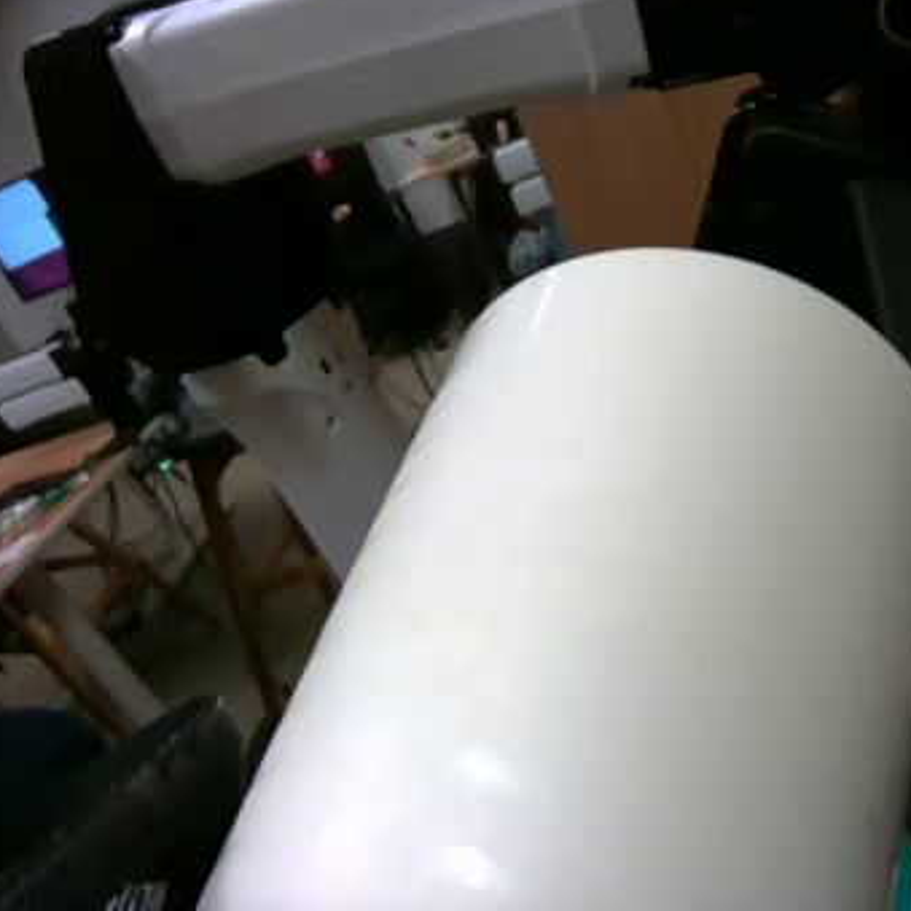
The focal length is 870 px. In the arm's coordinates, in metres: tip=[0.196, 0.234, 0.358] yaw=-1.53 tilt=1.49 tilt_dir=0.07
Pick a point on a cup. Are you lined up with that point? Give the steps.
Cup: at (638, 562)
Going straight down, the gripper lands at: (572, 742)
Error right in the picture ≈ 0.015 m
Error up in the picture ≈ -0.006 m (as if seen from straight overhead; perspective puts the point's pixel above the landing spot)
Picture right, in the arm's axes = (cos(yaw), sin(yaw)) = (cos(-1.53), sin(-1.53)) = (0.041, -0.999)
Picture up, in the arm's axes = (-sin(yaw), cos(yaw)) = (0.999, 0.041)
Move = error right · picture right + error up · picture up = 0.015 · (0.041, -0.999) + (-0.006) · (0.999, 0.041) = (-0.005, -0.015) m
Target = tip + move = (0.196, 0.234) + (-0.005, -0.015) = (0.191, 0.219) m
Distance to move = √((-0.005)² + (-0.015)²) = 0.016 m
Lined up (within 0.02 m)? 0.016 < 0.02, so yes
